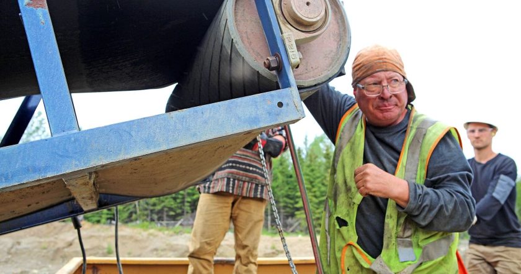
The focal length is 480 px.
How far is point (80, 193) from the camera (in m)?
1.474
